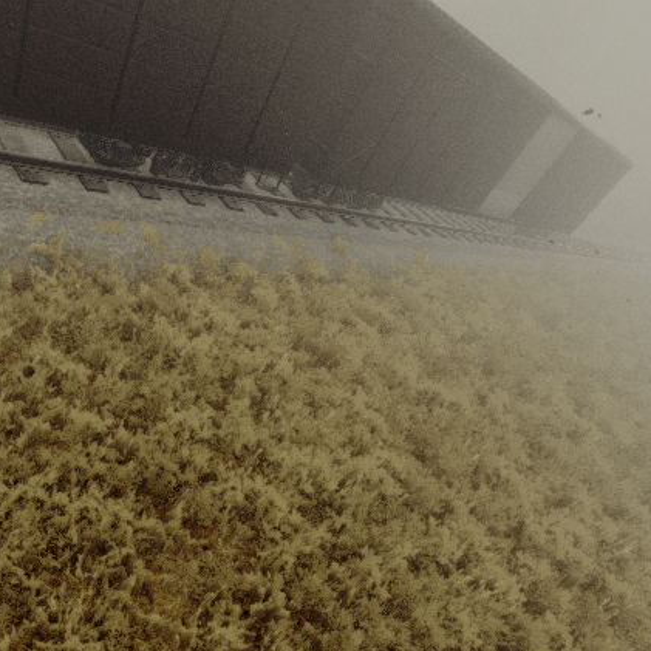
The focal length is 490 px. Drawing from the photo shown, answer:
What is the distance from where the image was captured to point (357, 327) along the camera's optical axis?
31.9ft

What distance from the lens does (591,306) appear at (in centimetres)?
2172

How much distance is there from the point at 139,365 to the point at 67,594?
2.75 metres

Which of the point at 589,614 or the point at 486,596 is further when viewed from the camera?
the point at 589,614

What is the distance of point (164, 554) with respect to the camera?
4.64 meters

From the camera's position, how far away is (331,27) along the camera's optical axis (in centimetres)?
865

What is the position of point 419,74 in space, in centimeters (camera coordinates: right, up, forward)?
(188, 519, 1083)

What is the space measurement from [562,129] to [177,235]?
22.1 metres

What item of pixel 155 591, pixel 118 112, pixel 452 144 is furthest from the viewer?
pixel 452 144

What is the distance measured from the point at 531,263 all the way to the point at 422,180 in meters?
10.7

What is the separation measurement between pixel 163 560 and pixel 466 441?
5.61 metres

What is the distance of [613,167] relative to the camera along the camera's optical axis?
22.3 meters

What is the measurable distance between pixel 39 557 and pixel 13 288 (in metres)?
3.85

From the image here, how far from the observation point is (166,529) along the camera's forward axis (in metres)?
4.72

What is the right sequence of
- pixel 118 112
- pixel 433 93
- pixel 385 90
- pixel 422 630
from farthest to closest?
pixel 433 93, pixel 385 90, pixel 118 112, pixel 422 630

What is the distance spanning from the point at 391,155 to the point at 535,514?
827 cm

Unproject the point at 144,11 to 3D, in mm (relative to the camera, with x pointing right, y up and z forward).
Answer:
(-2444, 4185, 6535)

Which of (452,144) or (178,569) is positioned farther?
(452,144)

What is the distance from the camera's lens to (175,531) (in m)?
4.67

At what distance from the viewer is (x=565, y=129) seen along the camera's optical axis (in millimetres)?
24777

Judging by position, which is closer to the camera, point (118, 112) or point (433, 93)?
point (118, 112)

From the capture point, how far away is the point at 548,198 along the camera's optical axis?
20245 millimetres

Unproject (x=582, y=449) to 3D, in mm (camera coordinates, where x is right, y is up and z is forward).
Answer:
(5314, -2630, 11045)
